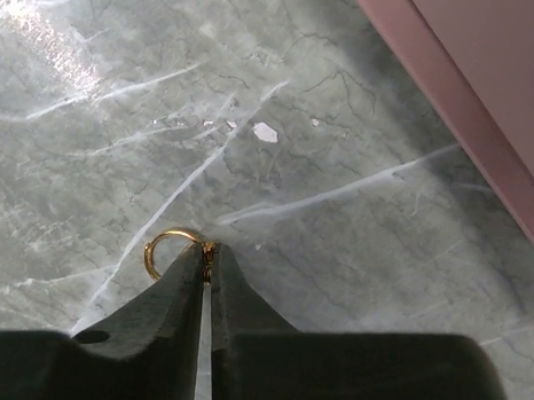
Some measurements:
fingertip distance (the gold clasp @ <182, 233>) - 0.01 m
